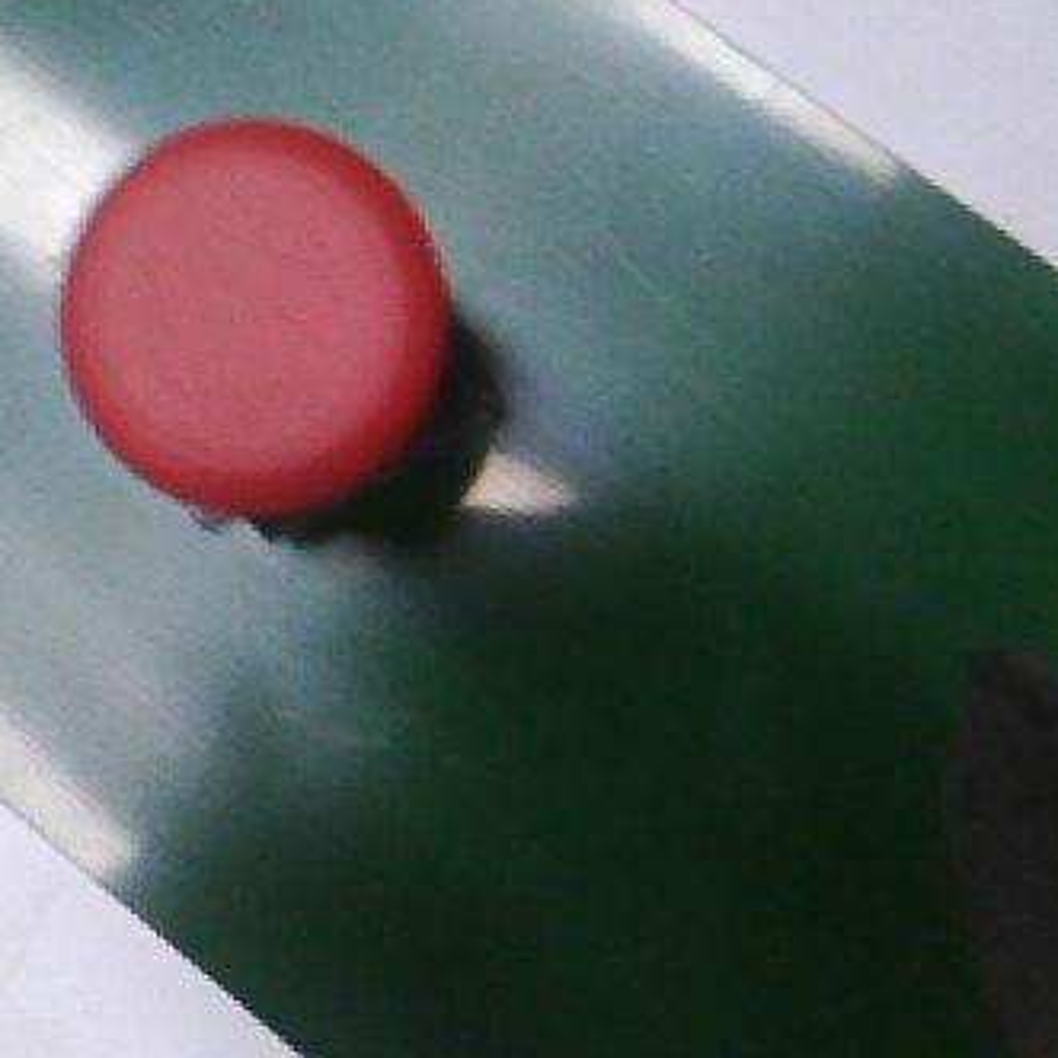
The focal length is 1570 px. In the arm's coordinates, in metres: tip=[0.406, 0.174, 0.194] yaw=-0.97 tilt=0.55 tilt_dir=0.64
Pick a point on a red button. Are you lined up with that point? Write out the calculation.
Red button: at (254, 318)
Spot straight below the gripper: (481, 739)
Error right in the image ≈ -0.017 m
Error up in the image ≈ 0.039 m
Image right, in the arm's axes = (cos(yaw), sin(yaw)) = (cos(-0.97), sin(-0.97)) = (0.565, -0.825)
Image up, in the arm's axes = (-sin(yaw), cos(yaw)) = (0.825, 0.565)
Move = error right × image right + error up × image up = -0.017 × (0.565, -0.825) + 0.039 × (0.825, 0.565) = (0.023, 0.036) m
New position = tip + move = (0.406, 0.174) + (0.023, 0.036) = (0.429, 0.210) m
Distance to move = √(0.023² + 0.036²) = 0.043 m
Lined up (within 0.02 m)? 0.043 ≥ 0.02, so no
